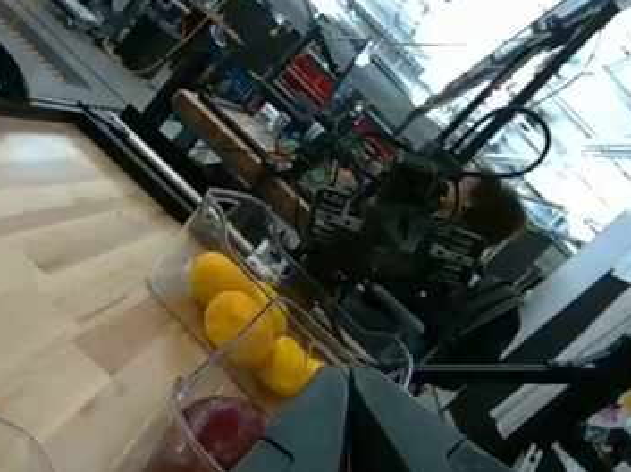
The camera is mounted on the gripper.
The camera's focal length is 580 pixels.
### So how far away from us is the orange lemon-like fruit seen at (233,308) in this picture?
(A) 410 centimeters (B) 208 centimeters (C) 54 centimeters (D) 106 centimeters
C

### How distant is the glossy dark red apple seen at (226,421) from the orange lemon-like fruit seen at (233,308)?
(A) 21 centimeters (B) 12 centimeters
A

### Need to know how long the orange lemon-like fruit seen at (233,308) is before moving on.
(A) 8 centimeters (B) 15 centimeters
A

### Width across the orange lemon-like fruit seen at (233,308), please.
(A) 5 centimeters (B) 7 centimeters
A

